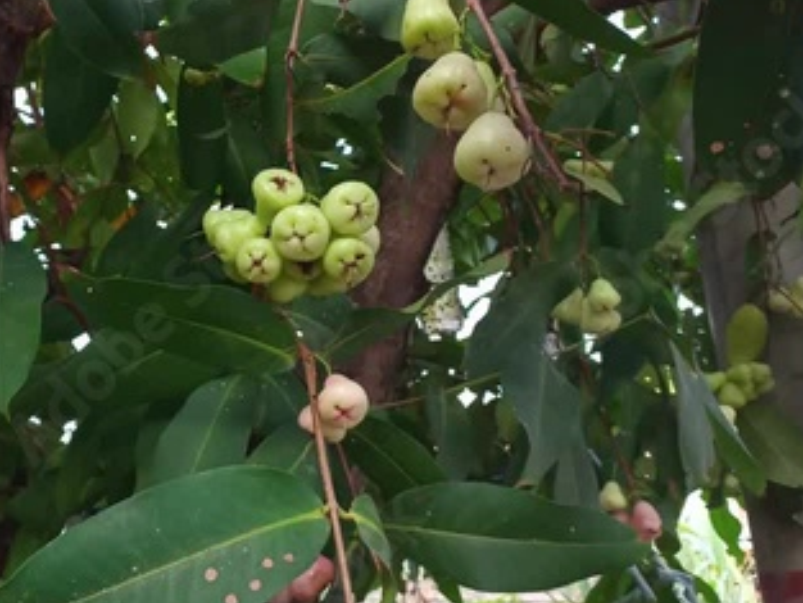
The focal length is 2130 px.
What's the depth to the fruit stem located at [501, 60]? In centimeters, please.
About 120 centimeters
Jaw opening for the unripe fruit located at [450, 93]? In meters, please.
About 0.04 meters
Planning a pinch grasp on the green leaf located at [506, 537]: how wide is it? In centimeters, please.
About 6 centimeters
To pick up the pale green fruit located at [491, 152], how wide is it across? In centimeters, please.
About 4 centimeters
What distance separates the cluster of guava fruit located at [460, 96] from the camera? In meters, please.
About 1.22 meters
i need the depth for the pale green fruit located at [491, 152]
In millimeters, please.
About 1206 millimeters
